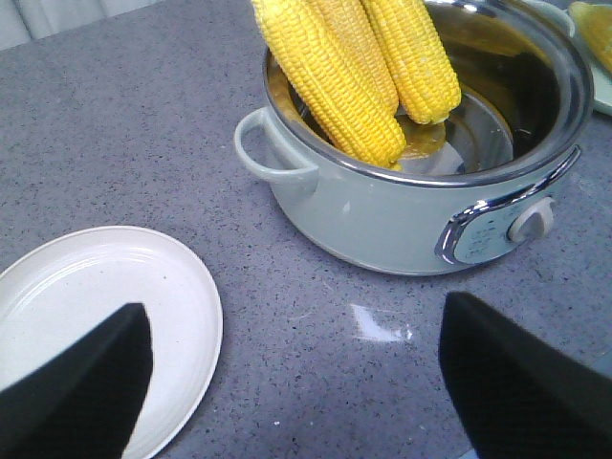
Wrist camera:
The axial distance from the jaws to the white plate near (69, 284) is 246 mm.
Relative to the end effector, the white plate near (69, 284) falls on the left.
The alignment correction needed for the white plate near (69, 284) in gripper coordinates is 184 mm to the left and 132 mm down.
